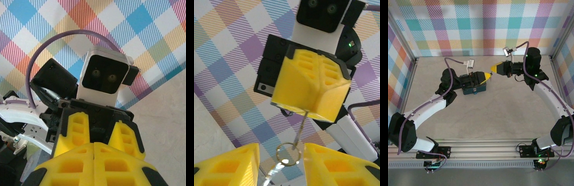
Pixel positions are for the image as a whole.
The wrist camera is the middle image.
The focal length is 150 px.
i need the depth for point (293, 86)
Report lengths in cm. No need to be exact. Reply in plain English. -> Seen from the camera, point (293, 86) lies at a depth of 10 cm.
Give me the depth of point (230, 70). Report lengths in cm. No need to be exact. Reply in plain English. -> In this image, the depth of point (230, 70) is roughly 67 cm.
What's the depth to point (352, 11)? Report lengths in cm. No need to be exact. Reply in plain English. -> In camera coordinates, point (352, 11) has a depth of 14 cm.
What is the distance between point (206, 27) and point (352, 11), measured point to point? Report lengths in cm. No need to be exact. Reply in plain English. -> Point (206, 27) and point (352, 11) sit about 67 cm from each other.
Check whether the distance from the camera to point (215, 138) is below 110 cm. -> Yes.
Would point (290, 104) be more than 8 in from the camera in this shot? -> No.
